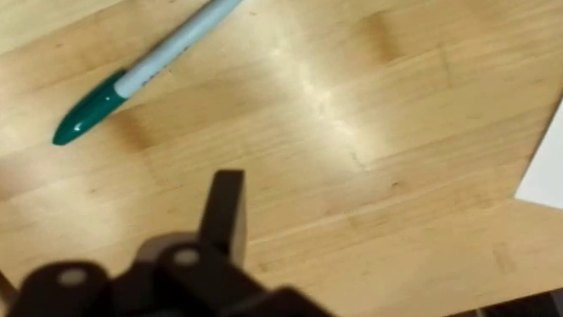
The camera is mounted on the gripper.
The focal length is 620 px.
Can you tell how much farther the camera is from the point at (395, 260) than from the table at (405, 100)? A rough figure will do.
0.05 m
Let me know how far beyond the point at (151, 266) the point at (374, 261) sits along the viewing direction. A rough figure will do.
0.24 m
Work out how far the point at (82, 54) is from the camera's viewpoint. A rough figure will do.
0.31 m
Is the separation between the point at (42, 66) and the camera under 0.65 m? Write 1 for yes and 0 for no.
1
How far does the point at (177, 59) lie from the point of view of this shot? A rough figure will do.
0.31 m
